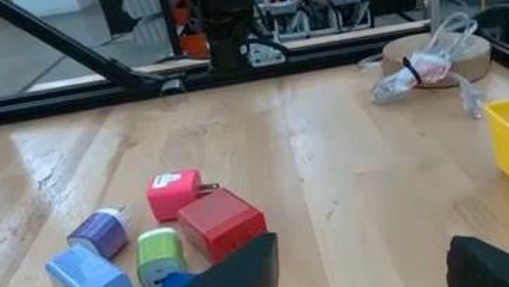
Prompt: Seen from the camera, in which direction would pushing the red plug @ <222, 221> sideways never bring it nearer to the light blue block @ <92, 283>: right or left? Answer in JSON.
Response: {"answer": "right"}

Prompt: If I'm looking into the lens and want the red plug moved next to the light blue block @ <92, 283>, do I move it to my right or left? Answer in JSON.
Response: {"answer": "right"}

